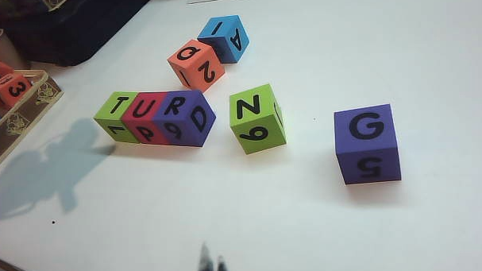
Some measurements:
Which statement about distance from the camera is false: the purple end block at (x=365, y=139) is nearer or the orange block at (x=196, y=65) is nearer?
The orange block is nearer.
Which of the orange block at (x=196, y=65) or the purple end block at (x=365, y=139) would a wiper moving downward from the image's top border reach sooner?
The orange block.
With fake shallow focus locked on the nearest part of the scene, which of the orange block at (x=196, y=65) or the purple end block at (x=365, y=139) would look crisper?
The purple end block.
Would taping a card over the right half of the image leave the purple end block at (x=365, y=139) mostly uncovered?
No.
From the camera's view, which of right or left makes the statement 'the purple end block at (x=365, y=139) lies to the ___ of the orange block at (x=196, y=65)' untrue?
Left.
